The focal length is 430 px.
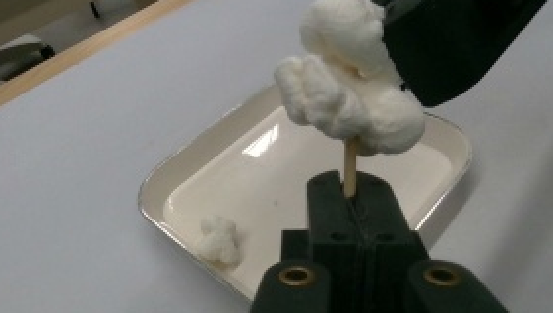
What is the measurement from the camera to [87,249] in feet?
0.83

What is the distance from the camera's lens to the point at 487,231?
0.678ft

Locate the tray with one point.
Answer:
[182,184]

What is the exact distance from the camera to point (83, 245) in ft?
0.84

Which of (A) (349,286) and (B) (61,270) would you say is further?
(B) (61,270)

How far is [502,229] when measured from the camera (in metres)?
0.20

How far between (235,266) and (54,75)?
0.35 m

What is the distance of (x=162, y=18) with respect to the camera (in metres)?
0.47

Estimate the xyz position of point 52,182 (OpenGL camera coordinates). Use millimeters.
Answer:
(-155, -18, -304)

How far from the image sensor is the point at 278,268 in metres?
0.07

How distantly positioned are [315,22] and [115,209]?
217 mm

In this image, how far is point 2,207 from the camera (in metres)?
0.29

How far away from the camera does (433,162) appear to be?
0.801 feet

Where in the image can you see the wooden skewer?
[351, 156]

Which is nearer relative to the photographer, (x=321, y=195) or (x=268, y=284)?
(x=268, y=284)

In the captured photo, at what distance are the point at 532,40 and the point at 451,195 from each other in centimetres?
17.2

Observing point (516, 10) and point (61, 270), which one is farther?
point (61, 270)

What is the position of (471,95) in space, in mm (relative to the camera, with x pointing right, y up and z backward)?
(132, 41, -285)

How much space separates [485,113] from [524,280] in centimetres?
12.2
